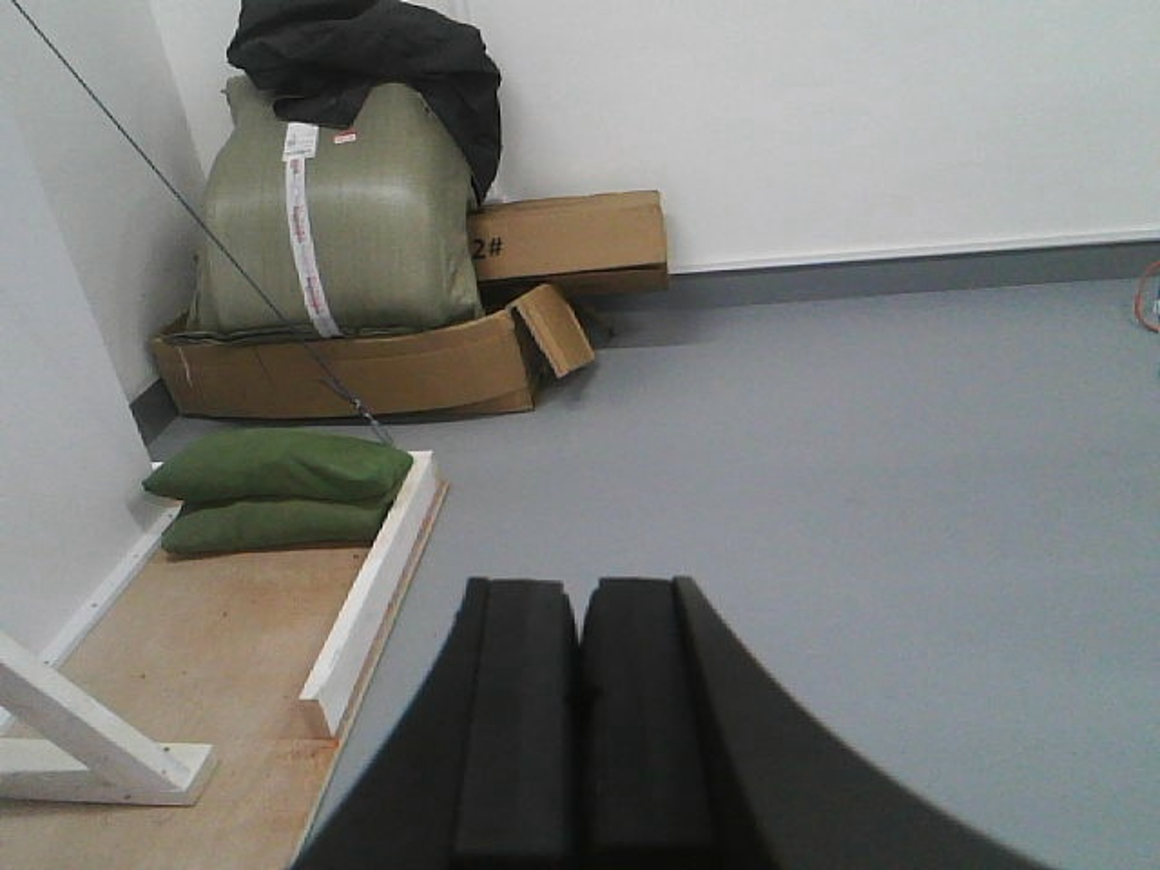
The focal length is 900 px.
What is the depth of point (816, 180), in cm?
227.8
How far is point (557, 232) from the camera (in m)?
2.152
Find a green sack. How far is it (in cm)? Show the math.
Position in the image: (236, 463)
Endpoints: (162, 464), (410, 464)
Size in the image = 410 - 162 = 248 px
Actual size ≈ 45.2 cm
Depth = focal length * actual size / size in the image = 900 * 45.2 / 248 = 164.0 cm
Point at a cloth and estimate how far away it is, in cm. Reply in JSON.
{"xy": [319, 53], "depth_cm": 195.7}
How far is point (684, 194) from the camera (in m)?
2.334
